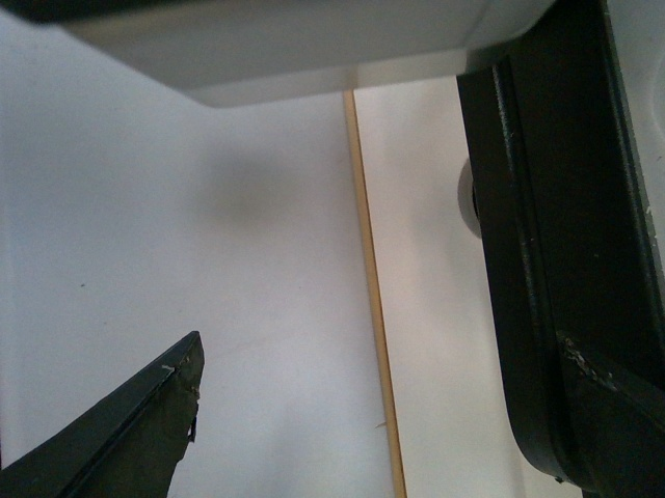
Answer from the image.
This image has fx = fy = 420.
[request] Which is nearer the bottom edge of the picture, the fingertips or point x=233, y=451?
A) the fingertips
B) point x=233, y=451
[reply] B
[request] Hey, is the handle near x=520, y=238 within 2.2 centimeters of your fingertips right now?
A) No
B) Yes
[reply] A
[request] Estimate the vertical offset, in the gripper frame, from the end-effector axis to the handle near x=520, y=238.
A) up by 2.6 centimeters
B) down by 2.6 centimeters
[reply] A
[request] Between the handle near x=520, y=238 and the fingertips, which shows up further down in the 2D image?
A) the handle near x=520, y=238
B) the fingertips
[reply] B
